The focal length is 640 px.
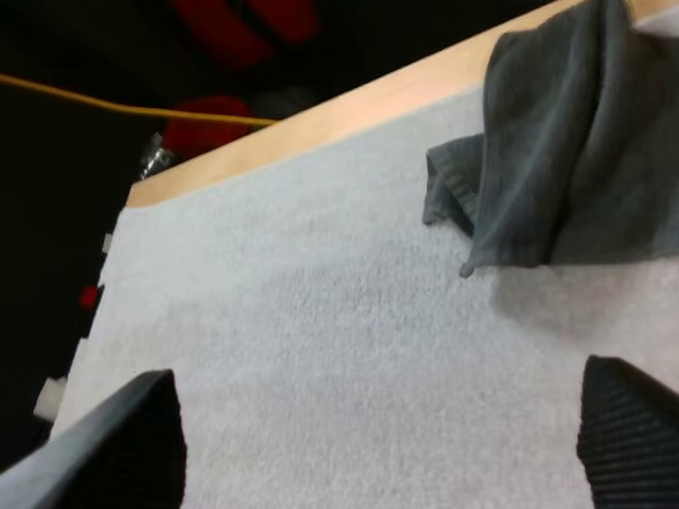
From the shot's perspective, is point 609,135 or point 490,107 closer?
point 609,135

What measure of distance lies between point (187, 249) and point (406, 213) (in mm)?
300

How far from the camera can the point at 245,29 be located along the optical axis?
122.6cm

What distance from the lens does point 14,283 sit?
47.18 inches

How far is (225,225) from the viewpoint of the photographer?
0.695 m

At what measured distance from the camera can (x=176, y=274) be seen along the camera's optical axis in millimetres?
716

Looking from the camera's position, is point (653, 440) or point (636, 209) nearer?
point (653, 440)

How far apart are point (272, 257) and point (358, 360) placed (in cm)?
16.8

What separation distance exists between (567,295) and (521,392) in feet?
0.223

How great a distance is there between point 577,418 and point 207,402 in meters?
0.339

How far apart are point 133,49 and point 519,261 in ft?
3.527

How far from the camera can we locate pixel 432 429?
1.410 ft

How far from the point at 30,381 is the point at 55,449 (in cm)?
130.6

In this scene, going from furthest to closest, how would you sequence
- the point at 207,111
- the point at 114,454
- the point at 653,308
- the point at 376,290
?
the point at 207,111, the point at 376,290, the point at 653,308, the point at 114,454

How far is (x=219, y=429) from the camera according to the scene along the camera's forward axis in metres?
0.563

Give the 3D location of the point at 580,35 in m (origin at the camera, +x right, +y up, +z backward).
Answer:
(0.152, 0.149, -0.423)

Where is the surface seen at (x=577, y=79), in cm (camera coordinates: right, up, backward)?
(14.7, 11.8, -41.5)

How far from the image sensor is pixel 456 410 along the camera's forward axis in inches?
16.73

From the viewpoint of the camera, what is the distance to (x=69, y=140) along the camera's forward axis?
1.241 meters

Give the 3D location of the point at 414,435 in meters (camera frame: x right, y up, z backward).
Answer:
(0.045, -0.115, -0.437)

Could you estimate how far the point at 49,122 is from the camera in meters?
1.211

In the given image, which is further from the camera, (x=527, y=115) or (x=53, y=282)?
(x=53, y=282)

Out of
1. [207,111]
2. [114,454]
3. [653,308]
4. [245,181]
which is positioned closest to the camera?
[114,454]
